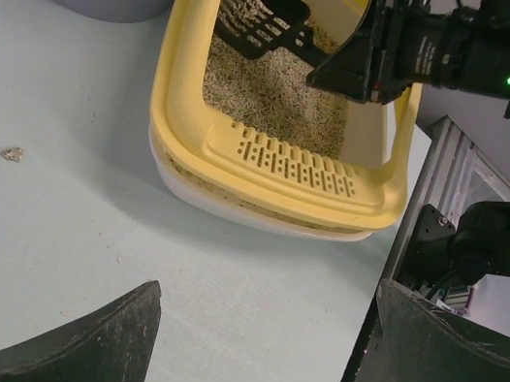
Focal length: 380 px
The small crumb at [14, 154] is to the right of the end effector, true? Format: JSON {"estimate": false}
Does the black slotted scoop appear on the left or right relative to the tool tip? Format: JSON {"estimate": "left"}
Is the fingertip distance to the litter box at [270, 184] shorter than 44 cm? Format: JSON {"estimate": true}
